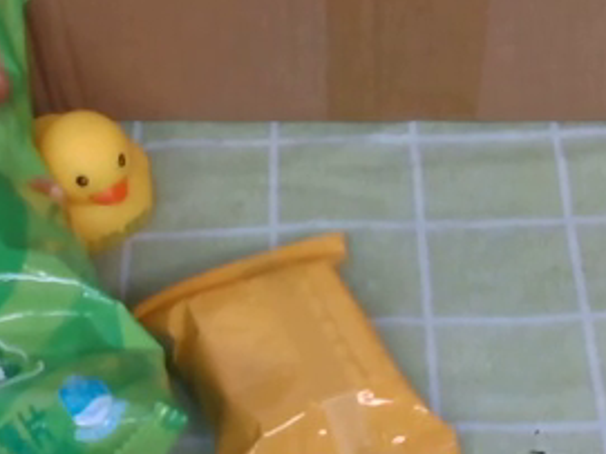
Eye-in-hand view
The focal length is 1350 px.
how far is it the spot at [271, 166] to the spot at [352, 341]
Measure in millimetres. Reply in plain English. Close to 99 mm.
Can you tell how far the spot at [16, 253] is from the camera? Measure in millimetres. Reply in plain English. I'd estimate 352 mm.
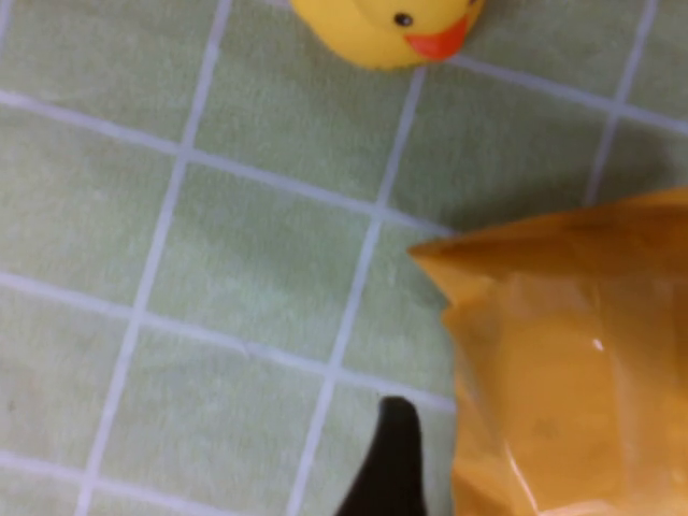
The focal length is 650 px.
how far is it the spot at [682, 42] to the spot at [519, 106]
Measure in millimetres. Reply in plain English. Close to 46 mm.
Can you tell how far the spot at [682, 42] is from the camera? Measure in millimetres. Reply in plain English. I'd estimate 168 mm.
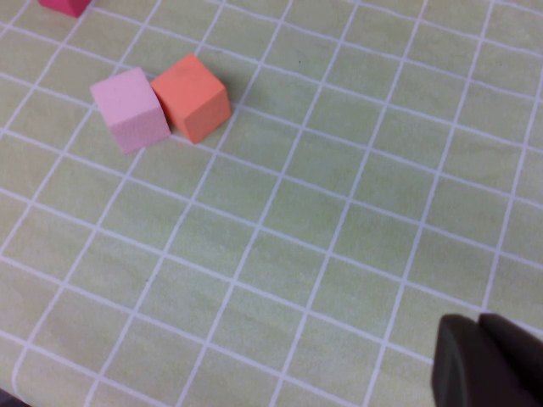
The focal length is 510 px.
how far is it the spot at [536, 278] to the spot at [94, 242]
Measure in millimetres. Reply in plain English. Close to 273 mm.
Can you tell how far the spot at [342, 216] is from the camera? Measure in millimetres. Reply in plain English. I'd estimate 331 mm.
